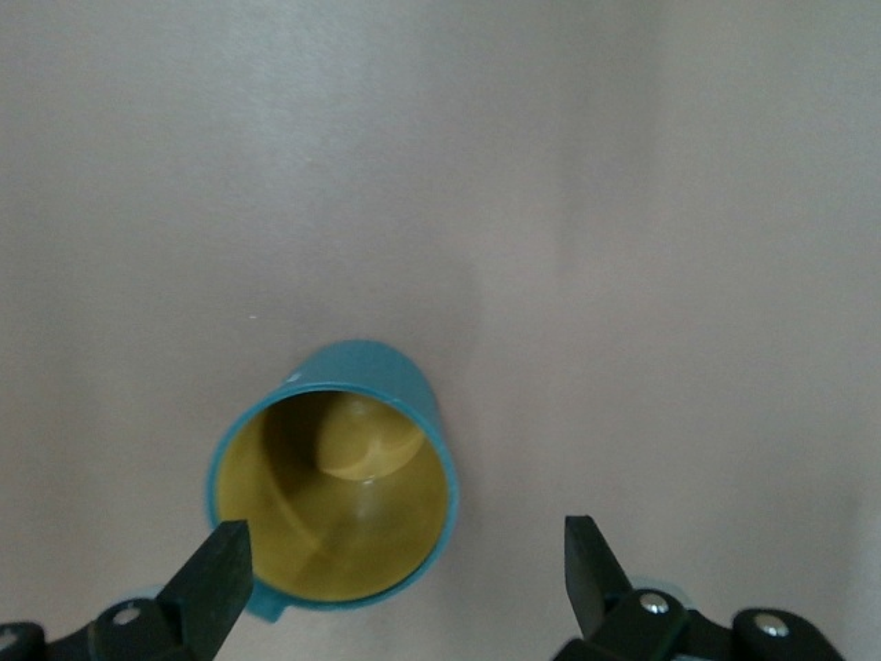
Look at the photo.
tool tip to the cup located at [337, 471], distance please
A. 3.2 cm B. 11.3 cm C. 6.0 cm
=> B.
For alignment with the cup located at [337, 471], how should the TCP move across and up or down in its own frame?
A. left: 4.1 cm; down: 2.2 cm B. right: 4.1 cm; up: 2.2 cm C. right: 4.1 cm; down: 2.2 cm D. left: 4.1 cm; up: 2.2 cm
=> A.
